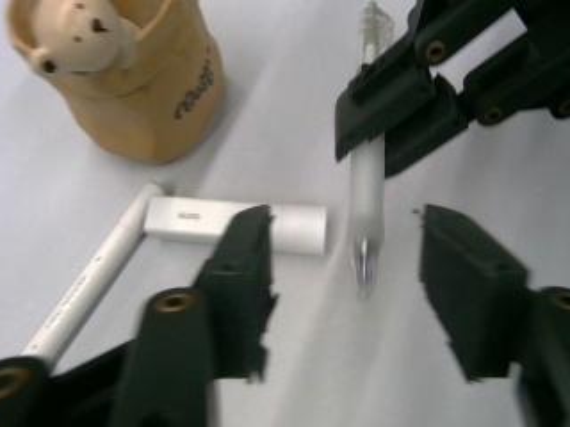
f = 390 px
Of the pair pixel <469, 93> and pixel <526, 255>, the one farther out is pixel <526, 255>.
Of the pair pixel <366, 191> and pixel <205, 177>, the one farther out is pixel <205, 177>.
Pixel <36, 223> sits 9 inches from the camera.
